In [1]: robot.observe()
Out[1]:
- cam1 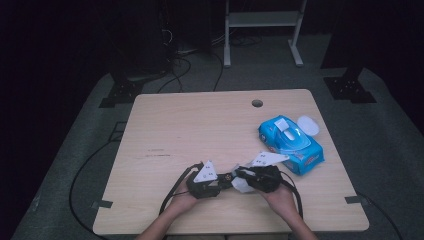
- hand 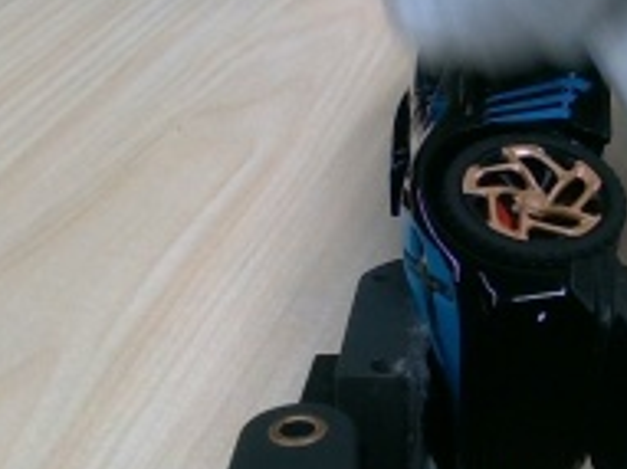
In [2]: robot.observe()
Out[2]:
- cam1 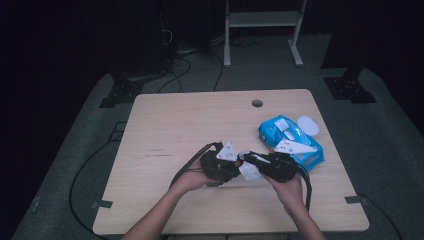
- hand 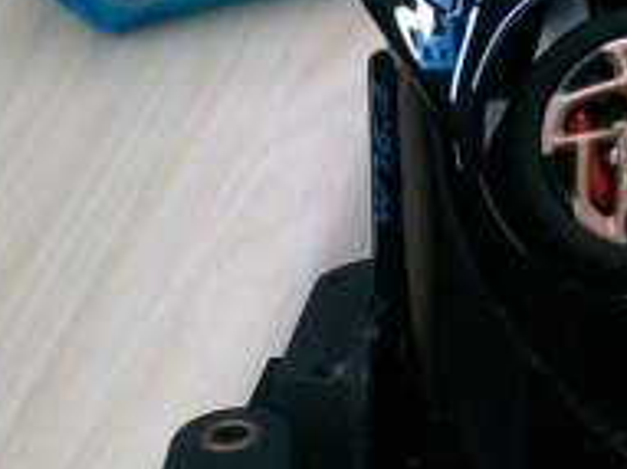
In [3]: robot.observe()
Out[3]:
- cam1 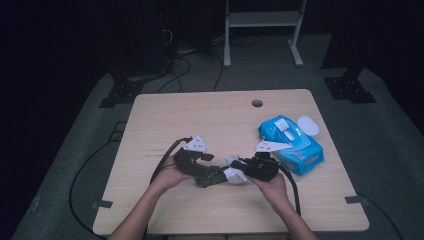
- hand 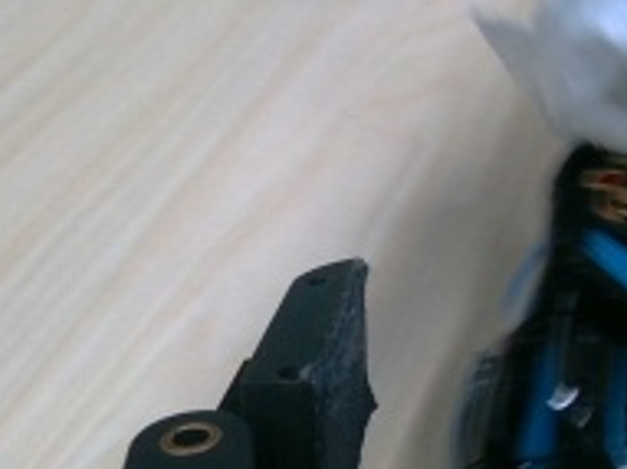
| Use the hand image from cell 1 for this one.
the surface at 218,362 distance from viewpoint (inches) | 6 |
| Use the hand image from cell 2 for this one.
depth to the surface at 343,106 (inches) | 9 |
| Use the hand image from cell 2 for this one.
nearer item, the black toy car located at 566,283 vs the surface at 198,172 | black toy car located at 566,283 |
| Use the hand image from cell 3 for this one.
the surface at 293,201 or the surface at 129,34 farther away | surface at 129,34 |
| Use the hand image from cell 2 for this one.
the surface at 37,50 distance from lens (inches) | 11 |
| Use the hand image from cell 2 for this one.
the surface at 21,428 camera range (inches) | 8 |
